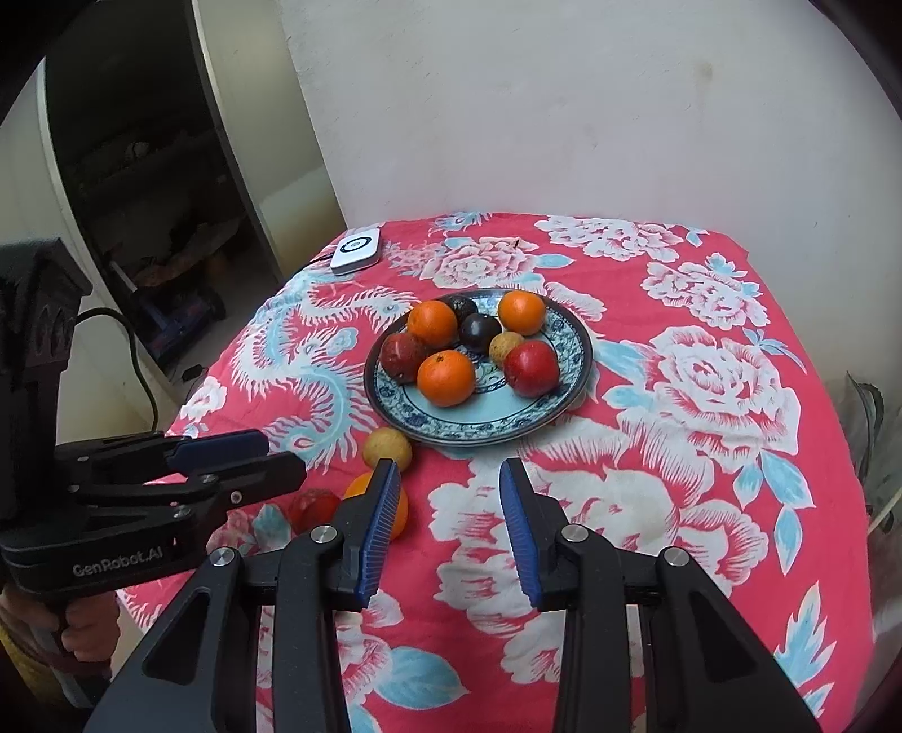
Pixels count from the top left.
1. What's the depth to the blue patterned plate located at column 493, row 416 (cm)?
19.4 centimeters
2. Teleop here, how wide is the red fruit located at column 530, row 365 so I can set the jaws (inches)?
1.2 inches
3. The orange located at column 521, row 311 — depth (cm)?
22.3 centimeters
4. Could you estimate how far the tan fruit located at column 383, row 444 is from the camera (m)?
0.173 meters
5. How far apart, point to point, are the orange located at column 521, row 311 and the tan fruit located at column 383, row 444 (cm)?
12.3 centimeters
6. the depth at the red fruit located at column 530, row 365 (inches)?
7.2 inches
